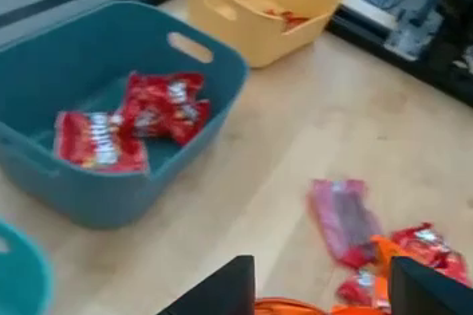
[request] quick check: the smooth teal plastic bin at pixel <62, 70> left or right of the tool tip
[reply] Hmm, left.
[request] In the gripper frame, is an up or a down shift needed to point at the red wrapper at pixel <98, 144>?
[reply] In the end effector's frame, the vertical direction toward the red wrapper at pixel <98, 144> is down.
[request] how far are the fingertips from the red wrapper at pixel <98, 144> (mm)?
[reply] That's about 314mm.
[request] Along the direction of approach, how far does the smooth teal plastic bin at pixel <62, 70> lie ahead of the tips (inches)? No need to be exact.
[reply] 11in or so.
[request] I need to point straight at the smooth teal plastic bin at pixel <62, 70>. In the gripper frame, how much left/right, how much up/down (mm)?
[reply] Move the gripper 202mm to the left and 36mm up.
